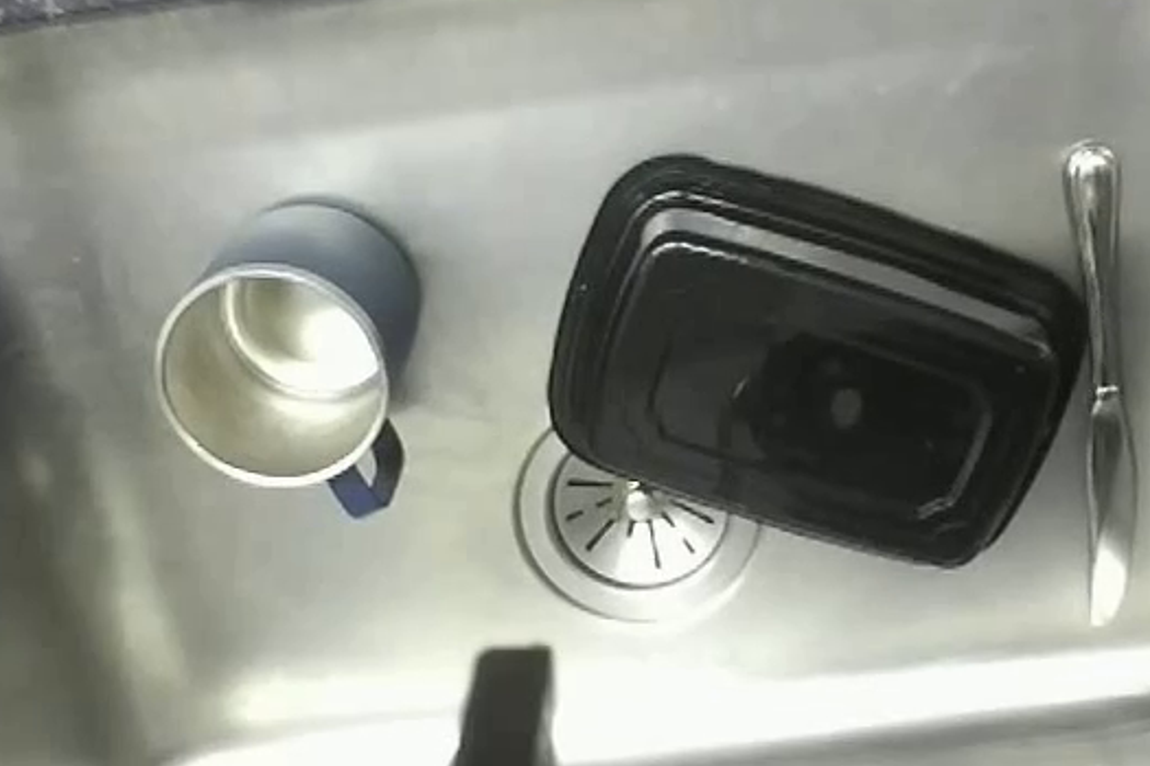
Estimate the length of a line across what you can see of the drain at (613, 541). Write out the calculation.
True span ≈ 10.9 cm
Opposite edges: (518, 499), (725, 590)
Span in pixels = √((725 - 518)² + (590 - 499)²) = 226 px
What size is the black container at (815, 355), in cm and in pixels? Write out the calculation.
True span ≈ 21.9 cm
Opposite edges: (570, 283), (1049, 438)
Span in pixels = √((1049 - 570)² + (438 - 283)²) = 503 px
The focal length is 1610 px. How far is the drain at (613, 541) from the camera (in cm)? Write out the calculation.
Distance from the camera = focal length · true span / span in pixels = 1610 · 10.9 / 226 = 77.7 cm
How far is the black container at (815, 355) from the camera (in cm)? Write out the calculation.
Distance from the camera = focal length · true span / span in pixels = 1610 · 21.9 / 503 = 70.1 cm
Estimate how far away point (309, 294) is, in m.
0.708
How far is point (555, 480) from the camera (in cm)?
76.0
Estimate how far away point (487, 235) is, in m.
0.706
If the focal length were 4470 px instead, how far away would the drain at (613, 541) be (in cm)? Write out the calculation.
Distance from the camera = focal length · true span / span in pixels = 4470 · 10.9 / 226 = 215.6 cm
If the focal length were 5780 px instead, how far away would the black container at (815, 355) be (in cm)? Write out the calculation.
Distance from the camera = focal length · true span / span in pixels = 5780 · 21.9 / 503 = 251.7 cm
